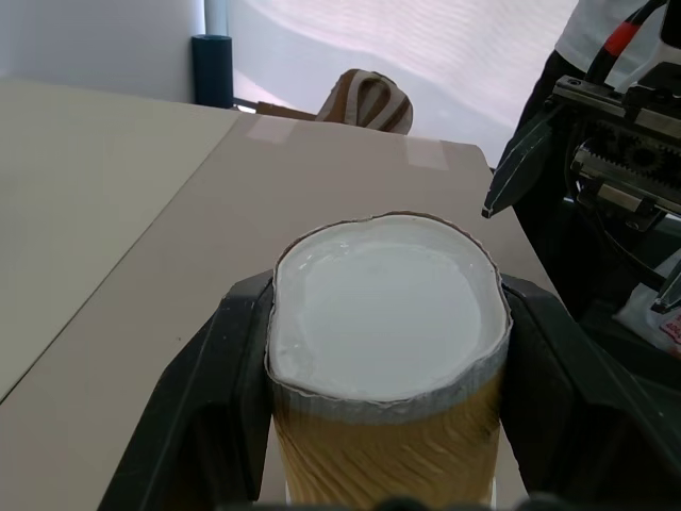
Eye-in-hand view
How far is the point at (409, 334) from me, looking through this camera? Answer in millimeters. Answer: Around 74 mm.
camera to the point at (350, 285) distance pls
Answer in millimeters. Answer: Around 84 mm.
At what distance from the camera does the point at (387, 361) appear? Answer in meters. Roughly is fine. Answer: Around 0.07 m.
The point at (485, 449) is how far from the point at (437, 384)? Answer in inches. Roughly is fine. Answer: Around 1 in.
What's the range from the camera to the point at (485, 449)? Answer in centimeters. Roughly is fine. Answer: Around 8 cm.
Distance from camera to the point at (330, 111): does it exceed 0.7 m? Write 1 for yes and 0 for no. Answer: 1
